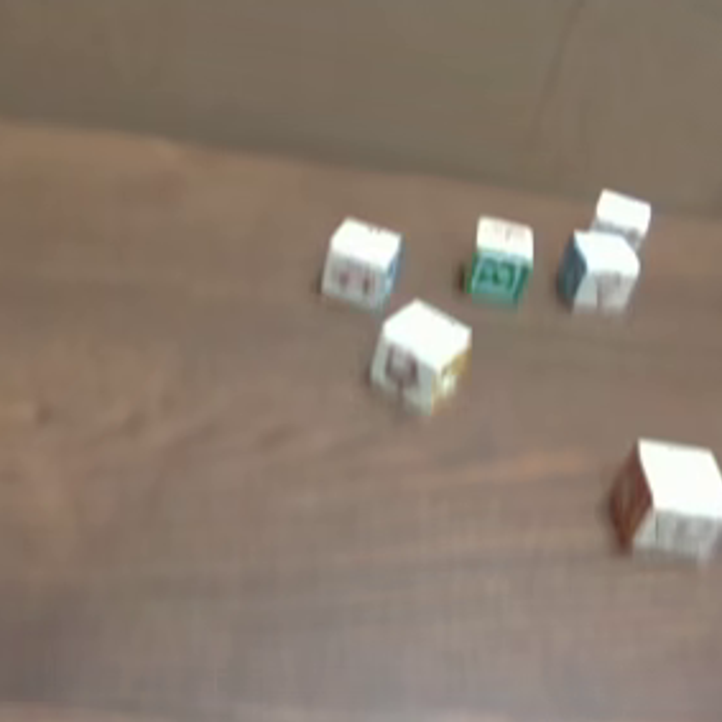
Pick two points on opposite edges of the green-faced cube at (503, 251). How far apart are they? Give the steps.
True size: about 4.3 cm
Endpoints: (492, 302), (510, 222)
Size in the image = sqrt((510 - 492)^2 + (302 - 222)^2) = 82 px
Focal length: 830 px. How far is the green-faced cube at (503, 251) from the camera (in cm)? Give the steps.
Distance = focal length * true size / size in the image = 830 * 4.3 / 82 = 43.5 cm
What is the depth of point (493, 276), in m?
0.431
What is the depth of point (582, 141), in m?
0.550
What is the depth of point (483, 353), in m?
0.400
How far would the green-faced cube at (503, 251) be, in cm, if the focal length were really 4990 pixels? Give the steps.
Distance = focal length * true size / size in the image = 4990 * 4.3 / 82 = 261.7 cm
